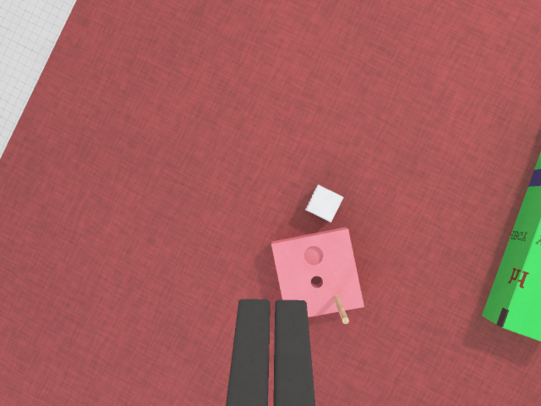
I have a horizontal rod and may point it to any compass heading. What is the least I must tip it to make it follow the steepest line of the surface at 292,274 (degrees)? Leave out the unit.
0
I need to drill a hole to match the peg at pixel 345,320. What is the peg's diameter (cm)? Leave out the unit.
0.4
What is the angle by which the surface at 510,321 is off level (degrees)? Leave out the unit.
0
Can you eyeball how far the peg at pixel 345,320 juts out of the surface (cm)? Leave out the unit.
6.9
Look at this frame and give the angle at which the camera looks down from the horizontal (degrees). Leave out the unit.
86
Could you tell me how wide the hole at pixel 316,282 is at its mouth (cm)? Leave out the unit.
1.0
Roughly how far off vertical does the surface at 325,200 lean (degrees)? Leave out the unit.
90
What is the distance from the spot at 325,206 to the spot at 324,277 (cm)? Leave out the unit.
5.9
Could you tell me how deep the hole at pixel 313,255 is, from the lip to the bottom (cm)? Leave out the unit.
0.4
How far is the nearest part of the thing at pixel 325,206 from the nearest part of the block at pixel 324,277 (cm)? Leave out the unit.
0.8
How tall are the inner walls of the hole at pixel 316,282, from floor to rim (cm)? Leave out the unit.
1.7
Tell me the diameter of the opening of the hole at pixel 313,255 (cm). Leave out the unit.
1.6
